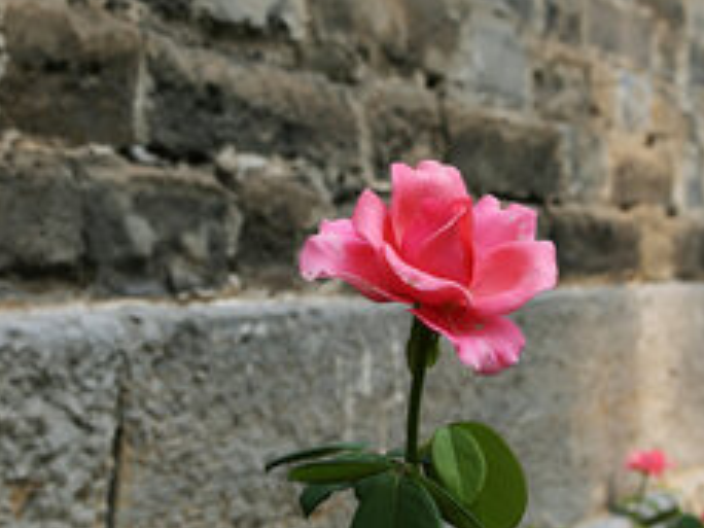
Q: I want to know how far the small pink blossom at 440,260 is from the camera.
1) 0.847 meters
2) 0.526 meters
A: 2) 0.526 meters
